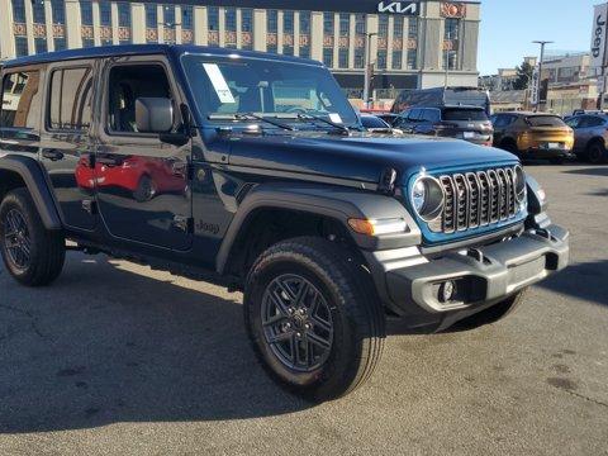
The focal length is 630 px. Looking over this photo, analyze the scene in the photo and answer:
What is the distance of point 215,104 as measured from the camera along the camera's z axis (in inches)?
160

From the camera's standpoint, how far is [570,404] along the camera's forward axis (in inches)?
137

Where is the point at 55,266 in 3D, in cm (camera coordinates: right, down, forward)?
(-217, 34, 546)

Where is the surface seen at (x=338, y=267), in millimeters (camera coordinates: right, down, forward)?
(176, 202, 3199)

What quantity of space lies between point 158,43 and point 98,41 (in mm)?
64437

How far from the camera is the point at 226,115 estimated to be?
13.3ft

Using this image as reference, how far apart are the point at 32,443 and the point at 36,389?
625 mm

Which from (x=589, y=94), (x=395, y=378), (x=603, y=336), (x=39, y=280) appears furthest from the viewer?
(x=589, y=94)

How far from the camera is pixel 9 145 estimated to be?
18.3 feet

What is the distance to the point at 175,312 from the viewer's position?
197 inches

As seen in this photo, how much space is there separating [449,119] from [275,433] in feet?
47.2

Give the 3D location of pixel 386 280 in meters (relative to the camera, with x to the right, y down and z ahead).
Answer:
(0.40, 0.25, 3.02)

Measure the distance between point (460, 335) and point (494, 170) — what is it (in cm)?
135

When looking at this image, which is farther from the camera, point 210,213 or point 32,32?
point 32,32

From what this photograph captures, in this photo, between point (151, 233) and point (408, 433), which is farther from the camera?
point (151, 233)

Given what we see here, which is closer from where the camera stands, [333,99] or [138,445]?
[138,445]

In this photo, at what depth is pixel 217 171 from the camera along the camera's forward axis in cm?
382

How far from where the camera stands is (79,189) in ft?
16.0

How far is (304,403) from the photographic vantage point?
347 centimetres

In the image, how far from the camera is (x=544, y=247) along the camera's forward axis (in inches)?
148

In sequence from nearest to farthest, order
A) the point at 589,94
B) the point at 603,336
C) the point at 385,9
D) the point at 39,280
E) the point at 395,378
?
the point at 395,378, the point at 603,336, the point at 39,280, the point at 385,9, the point at 589,94

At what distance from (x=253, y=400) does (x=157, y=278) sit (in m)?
2.76

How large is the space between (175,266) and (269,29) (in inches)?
2705
